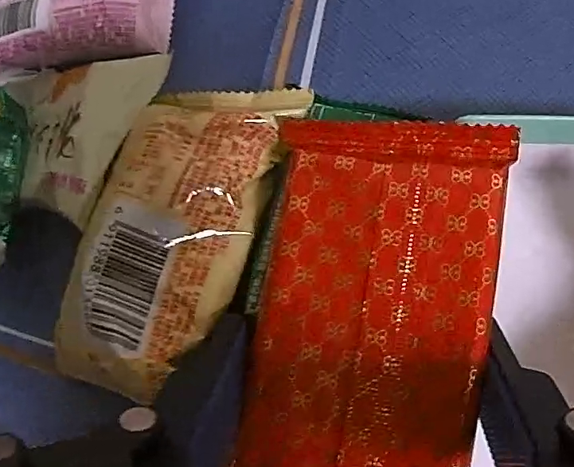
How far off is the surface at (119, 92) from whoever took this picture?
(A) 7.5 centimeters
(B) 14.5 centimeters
B
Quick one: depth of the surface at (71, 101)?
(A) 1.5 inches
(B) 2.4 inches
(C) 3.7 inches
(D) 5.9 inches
D
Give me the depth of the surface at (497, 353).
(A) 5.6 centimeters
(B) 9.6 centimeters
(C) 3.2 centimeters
B
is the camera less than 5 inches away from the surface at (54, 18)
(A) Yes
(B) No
B
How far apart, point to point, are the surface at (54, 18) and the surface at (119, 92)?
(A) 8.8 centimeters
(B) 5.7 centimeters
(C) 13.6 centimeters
B
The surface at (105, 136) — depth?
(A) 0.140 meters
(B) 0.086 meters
A
